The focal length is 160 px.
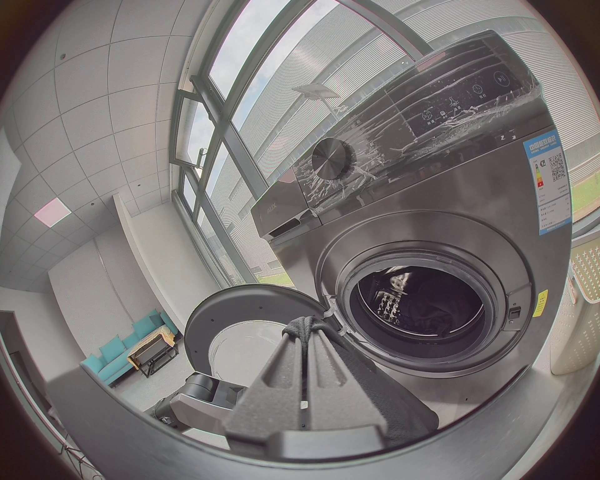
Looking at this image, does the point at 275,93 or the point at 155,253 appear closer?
the point at 275,93

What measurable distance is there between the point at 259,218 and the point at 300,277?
0.188 m

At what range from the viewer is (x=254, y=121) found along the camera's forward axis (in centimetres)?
121.8

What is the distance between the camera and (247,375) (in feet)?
1.031

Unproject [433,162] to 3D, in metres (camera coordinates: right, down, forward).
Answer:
(0.146, -0.084, 0.136)

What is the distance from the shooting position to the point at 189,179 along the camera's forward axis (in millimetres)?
2491

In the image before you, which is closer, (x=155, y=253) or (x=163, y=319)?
(x=163, y=319)

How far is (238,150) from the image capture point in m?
1.353

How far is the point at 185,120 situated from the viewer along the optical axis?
1605mm

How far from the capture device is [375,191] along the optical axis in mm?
198

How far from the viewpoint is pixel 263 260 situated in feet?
7.216

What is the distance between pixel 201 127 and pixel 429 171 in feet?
8.257

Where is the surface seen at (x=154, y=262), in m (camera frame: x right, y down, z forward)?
(-2.935, 0.466, 2.564)

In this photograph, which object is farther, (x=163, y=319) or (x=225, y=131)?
(x=163, y=319)

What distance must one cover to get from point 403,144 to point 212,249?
3974 millimetres

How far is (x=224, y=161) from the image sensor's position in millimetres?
1713

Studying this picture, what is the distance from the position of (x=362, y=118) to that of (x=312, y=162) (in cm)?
9.3

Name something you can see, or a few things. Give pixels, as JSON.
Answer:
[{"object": "cloth", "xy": [400, 407]}, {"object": "white perforated laundry basket", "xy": [583, 299]}]
